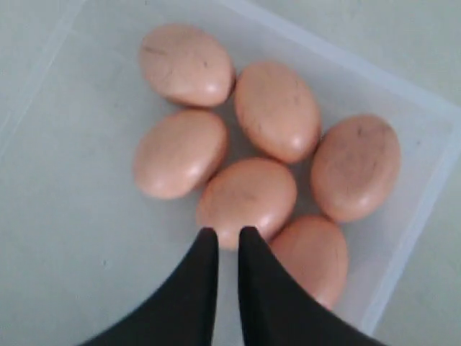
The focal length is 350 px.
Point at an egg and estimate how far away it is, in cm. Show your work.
Pixel: (246, 201)
Edges: (219, 174), (278, 229)
Span in the image = sqrt((278 - 219)^2 + (229 - 174)^2) = 81 px
Real span ≈ 4.1 cm
Depth = focal length * real span / span in the image = 350 * 4.1 / 81 = 17.7 cm
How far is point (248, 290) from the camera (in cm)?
9.6
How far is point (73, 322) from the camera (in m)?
0.218
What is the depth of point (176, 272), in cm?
8.8
